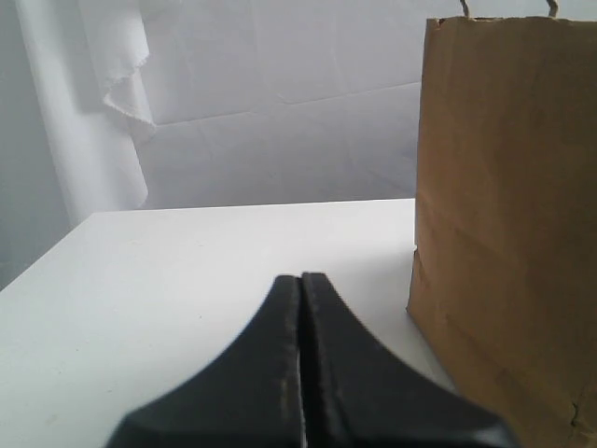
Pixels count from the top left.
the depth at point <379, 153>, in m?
0.814 m.
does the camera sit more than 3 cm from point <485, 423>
Yep.
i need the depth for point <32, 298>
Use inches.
20.2 in.
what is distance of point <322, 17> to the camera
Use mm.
724 mm.
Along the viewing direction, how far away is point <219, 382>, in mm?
68 mm.
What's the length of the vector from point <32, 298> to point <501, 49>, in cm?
51.9 cm.
